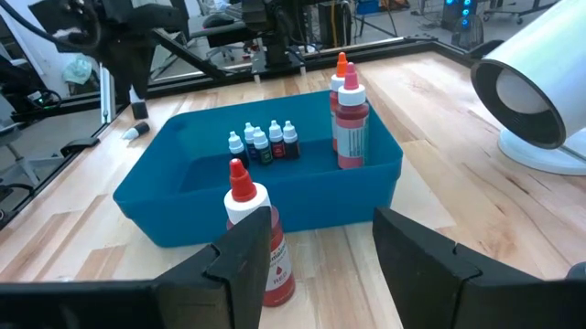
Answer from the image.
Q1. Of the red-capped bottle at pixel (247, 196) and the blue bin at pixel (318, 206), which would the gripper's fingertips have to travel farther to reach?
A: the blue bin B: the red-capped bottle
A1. A

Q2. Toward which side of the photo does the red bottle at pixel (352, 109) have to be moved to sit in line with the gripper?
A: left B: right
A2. A

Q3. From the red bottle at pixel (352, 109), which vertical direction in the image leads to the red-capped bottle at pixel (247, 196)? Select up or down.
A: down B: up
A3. A

